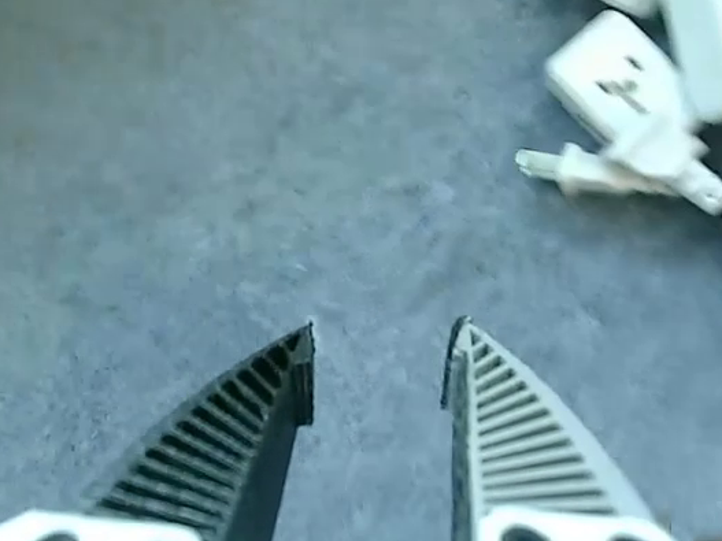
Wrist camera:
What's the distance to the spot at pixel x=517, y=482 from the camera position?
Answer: 3.4 in
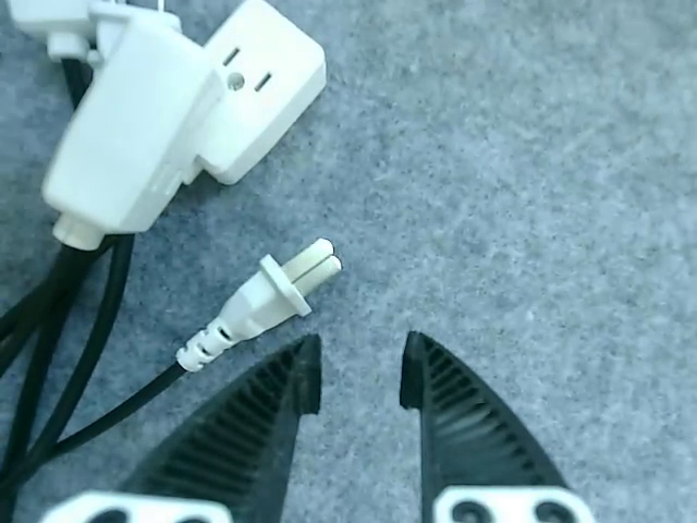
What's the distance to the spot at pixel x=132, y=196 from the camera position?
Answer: 4.4 in
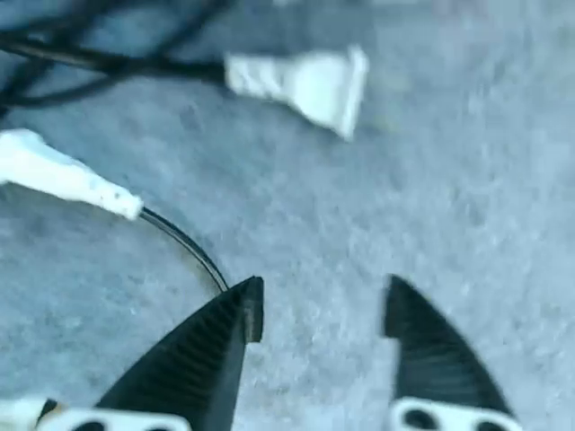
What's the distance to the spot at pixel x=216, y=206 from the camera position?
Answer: 5.4 in
